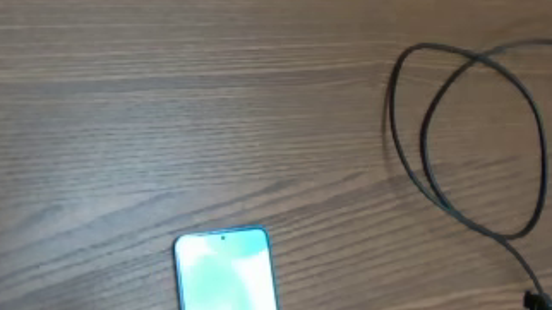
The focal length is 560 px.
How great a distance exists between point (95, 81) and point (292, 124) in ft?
0.552

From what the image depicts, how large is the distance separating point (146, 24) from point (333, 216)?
225 millimetres

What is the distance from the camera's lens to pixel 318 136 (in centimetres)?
49.4

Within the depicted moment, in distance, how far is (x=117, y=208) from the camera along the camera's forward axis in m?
0.412

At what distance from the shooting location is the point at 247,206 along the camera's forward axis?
0.454m

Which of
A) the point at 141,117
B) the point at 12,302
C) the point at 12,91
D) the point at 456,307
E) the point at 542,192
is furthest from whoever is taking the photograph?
the point at 542,192

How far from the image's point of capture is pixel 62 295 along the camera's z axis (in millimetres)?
385

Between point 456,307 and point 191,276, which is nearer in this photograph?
point 191,276

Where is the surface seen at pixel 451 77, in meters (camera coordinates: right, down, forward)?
(0.180, -0.079, 0.574)

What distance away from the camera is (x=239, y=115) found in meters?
0.468

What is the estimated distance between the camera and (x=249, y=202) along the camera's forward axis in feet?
1.493

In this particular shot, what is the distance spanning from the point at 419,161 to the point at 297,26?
17.2 centimetres

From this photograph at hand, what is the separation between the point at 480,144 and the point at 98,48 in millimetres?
381

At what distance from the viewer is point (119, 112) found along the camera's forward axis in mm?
427

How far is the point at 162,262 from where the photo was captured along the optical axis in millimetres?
417

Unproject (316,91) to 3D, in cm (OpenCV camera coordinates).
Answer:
(3.6, -5.8, 50.4)

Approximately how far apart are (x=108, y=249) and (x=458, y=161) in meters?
0.342

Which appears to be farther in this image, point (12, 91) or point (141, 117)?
point (141, 117)

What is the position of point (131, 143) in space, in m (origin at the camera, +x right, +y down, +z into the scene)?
(-0.112, -0.009, 0.426)

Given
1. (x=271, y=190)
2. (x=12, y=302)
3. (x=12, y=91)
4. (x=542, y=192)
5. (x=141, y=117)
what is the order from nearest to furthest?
(x=12, y=302) → (x=12, y=91) → (x=141, y=117) → (x=271, y=190) → (x=542, y=192)

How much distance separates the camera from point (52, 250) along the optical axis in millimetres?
388

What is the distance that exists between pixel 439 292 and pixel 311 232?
139 mm

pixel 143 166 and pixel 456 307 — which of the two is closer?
pixel 143 166
